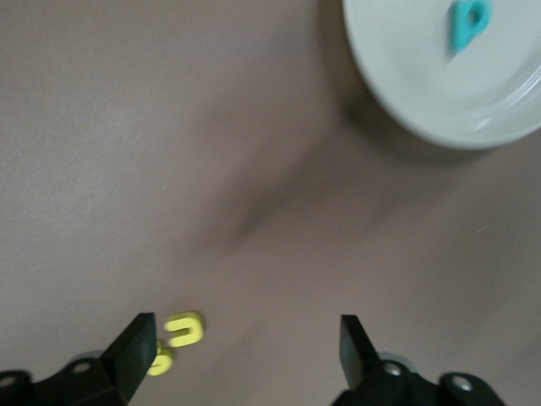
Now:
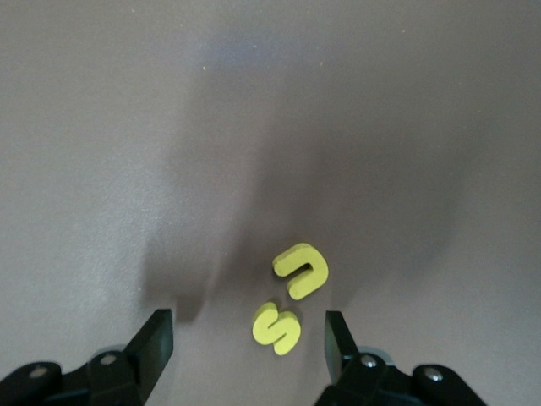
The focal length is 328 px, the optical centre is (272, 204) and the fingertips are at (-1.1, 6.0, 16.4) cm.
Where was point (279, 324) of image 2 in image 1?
[157, 357]
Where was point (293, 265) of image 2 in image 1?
[179, 326]
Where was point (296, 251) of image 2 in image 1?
[184, 318]
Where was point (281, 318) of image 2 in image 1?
[160, 354]
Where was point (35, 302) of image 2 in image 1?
out of view
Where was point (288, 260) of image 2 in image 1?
[177, 322]
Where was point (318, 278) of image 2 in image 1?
[192, 338]
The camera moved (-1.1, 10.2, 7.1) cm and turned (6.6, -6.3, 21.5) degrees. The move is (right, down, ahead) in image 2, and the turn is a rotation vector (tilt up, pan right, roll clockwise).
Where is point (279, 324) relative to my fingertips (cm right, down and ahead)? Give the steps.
Match in image 1: (157, 357)
Lens distortion: small
Corrected for the turn = (157, 357) rotated by (-6.6, 6.3, -21.5) degrees = (262, 428)
Parallax in y = 428 − 324 = 104 px
Pixels from centre = 428 − 204 = 224 px
Depth = (focal length × move down − pixels from centre × move ahead) / parallax = (328 × 10.2 − 224 × 7.1) / 104 = (3345.6 − 1590.4) / 104 = 1755.2 / 104 = 16.9 cm
Right of the camera = (x − centre x) × depth / focal length = (279 − 272) × 16.9 / 328 = 0.4 cm
Down from the camera = (y − centre y) × depth / focal length = (324 − 204) × 16.9 / 328 = 6.2 cm
From the fingertips = (right, down, depth) − fingertips = (0.4, 6.2, 16.9) − (-1.1, 6.0, 16.4) = (1.5, 0.2, 0.5) cm
Would closing now pinch that exact spot? yes
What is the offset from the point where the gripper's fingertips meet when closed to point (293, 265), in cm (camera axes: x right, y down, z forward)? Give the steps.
Match in image 1: (179, 326)
Lens distortion: small
Corrected for the turn = (179, 326) rotated by (-6.6, 6.3, -21.5) degrees = (272, 388)
Parallax in y = 388 − 265 = 123 px
Pixels from centre = 388 − 204 = 184 px
Depth = (focal length × move down − pixels from centre × move ahead) / parallax = (328 × 10.2 − 184 × 7.1) / 123 = (3345.6 − 1306.4) / 123 = 2039.2 / 123 = 16.6 cm
Right of the camera = (x − centre x) × depth / focal length = (293 − 272) × 16.6 / 328 = 1.1 cm
Down from the camera = (y − centre y) × depth / focal length = (265 − 204) × 16.6 / 328 = 3.1 cm
From the fingertips = (right, down, depth) − fingertips = (1.1, 3.1, 16.6) − (-1.1, 6.0, 16.4) = (2.2, -2.9, 0.2) cm
Would closing now pinch that exact spot? no
